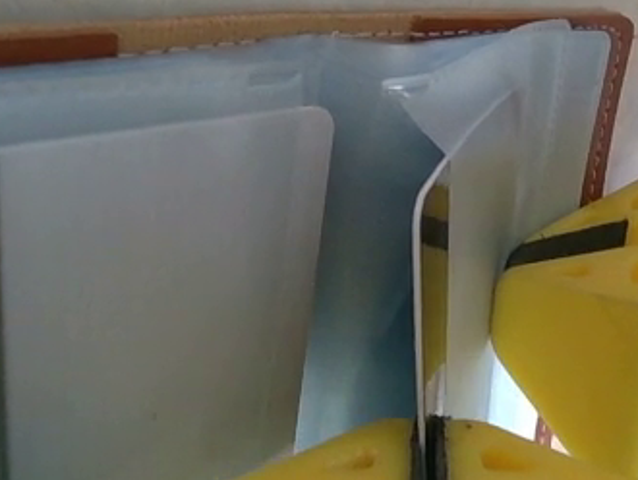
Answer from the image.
Let me check the distance from pixel <285, 401> to the lifted pocket page seen at <503, 142>. (Unit: inches) No need to be exact. Answer in a sentence.
Going straight from pixel <285, 401> to the lifted pocket page seen at <503, 142> covers 2 inches.

Tell me the distance between pixel <468, 10> and pixel <329, 18>. (Unit: inches) No need to be exact. Tell me briefly.
From pixel <468, 10> to pixel <329, 18> it is 1 inch.

Could you estimate how far pixel <521, 457> is from the camera? (Unit: inches) No need to be exact. Tell me briefly.
The distance from the camera to pixel <521, 457> is 3 inches.

I'd like the distance from the camera to the credit card seen at <432, 289>. (Unit: inches) No need to be exact. Answer in a sentence.
From where the picture was taken, the credit card seen at <432, 289> is about 4 inches away.

In this photo, does the lifted pocket page seen at <503, 142> lie less than 3 inches from the point the shot was taken from?
No

the depth at pixel <468, 10>? (Unit: inches) No need to be exact. Answer in a sentence.
The estimated depth of pixel <468, 10> from the camera is 4 inches.

